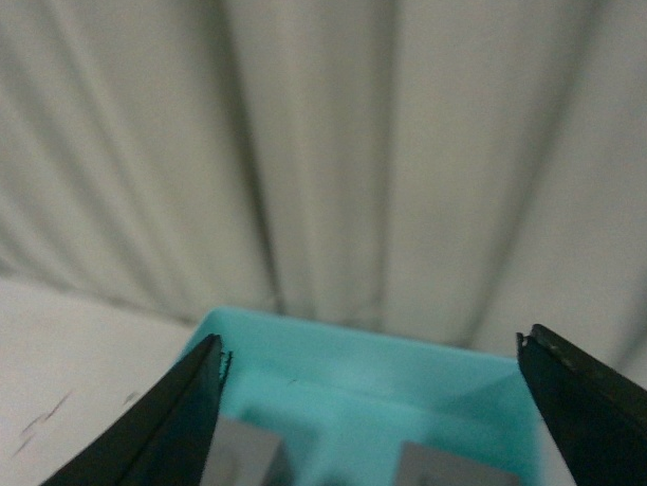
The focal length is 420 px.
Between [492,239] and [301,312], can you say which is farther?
[301,312]

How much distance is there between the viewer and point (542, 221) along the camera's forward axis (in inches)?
10.19

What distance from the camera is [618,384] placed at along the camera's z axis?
7.5 centimetres

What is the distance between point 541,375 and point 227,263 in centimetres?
35.4

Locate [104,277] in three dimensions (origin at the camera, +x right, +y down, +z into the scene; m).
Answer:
(-0.283, 0.045, 0.539)

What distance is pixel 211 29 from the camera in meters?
0.273

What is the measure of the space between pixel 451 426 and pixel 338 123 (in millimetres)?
321

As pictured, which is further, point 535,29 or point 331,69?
point 331,69

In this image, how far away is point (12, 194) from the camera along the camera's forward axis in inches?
17.99

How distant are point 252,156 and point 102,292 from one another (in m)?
0.370

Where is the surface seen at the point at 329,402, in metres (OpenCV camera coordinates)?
(0.006, 0.172, 0.451)

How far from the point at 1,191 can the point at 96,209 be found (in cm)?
12.8

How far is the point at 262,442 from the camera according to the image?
342 mm

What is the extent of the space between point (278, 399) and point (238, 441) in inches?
4.60

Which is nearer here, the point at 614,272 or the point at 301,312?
the point at 614,272

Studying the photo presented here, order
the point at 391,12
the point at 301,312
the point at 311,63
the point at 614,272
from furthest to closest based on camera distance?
the point at 301,312
the point at 614,272
the point at 311,63
the point at 391,12

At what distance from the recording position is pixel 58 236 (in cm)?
49.6

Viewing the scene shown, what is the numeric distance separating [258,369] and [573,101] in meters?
0.400

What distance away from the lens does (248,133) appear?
32.4 centimetres

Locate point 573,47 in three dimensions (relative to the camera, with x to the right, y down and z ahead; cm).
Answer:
(11.9, -9.3, 20.0)

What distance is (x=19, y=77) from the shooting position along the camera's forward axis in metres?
0.328

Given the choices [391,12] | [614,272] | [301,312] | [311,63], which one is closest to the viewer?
[391,12]

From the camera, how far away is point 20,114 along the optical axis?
358mm
